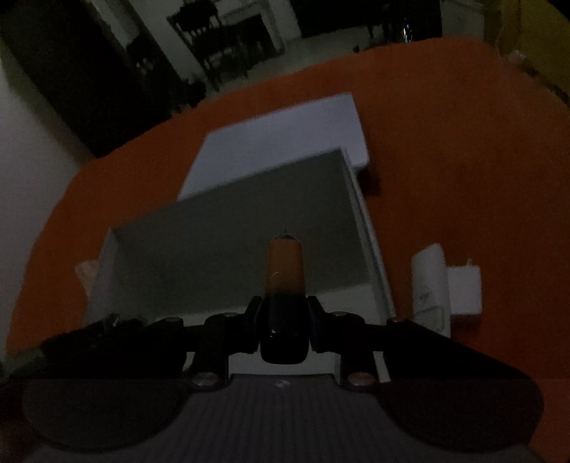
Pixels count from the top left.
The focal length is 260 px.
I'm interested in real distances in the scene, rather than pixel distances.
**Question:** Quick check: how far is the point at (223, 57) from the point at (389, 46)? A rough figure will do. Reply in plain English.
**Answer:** In the real scene, the point at (223, 57) and the point at (389, 46) are separated by 2379mm, point to point.

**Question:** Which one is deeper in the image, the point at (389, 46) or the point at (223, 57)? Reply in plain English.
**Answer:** From the camera's viewpoint, the farther of the point at (223, 57) and the point at (389, 46) is the point at (223, 57).

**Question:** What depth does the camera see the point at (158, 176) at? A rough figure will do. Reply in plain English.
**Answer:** The range from the camera to the point at (158, 176) is 647mm.

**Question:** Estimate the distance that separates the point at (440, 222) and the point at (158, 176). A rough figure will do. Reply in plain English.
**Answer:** A straight line from the point at (440, 222) to the point at (158, 176) would be 649mm long.

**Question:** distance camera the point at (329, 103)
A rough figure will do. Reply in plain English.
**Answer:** In camera coordinates, the point at (329, 103) has a depth of 487mm.

